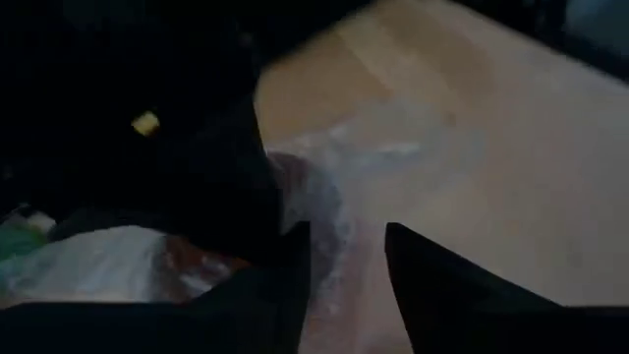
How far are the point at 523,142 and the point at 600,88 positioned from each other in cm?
6.4

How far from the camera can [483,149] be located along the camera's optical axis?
0.224m

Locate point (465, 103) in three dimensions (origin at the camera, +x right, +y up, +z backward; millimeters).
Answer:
(120, 62, -256)

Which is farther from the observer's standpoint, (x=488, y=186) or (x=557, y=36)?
(x=557, y=36)

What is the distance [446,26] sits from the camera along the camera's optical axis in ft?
1.070

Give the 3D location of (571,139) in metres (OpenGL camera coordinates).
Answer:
(0.163, 0.026, -0.202)

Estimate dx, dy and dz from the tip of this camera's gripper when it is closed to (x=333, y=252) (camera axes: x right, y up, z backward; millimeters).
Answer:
(2, -32, -117)

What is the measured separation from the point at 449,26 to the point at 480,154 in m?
0.175

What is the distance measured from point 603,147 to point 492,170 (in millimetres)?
61

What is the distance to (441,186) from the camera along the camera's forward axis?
221 millimetres

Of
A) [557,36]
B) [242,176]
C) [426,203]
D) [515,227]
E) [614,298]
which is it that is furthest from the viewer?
[557,36]

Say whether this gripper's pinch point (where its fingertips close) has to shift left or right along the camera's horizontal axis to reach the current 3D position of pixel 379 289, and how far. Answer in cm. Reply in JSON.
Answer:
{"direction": "right", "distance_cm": 2.9}

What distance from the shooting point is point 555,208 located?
18.2 cm

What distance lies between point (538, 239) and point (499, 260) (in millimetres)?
24

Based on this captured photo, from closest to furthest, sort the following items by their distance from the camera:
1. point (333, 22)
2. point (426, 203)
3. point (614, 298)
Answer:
1. point (614, 298)
2. point (426, 203)
3. point (333, 22)

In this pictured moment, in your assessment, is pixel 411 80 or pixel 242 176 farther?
pixel 411 80

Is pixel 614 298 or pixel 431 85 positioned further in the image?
pixel 431 85

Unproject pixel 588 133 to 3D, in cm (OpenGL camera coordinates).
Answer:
(17.2, 3.0, -19.9)

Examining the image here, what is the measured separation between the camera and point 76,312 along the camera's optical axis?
3.4cm

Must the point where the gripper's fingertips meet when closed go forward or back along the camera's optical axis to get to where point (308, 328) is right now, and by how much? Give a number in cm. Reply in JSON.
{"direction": "forward", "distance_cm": 9.3}

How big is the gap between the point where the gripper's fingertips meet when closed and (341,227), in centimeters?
12.9

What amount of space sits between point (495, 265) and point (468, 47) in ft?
0.689

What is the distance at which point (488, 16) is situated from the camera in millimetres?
306

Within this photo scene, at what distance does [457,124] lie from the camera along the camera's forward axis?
0.247m

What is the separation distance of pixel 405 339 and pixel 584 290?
0.301 ft

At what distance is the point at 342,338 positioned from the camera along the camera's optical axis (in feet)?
0.624

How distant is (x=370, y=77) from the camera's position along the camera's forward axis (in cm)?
33.2
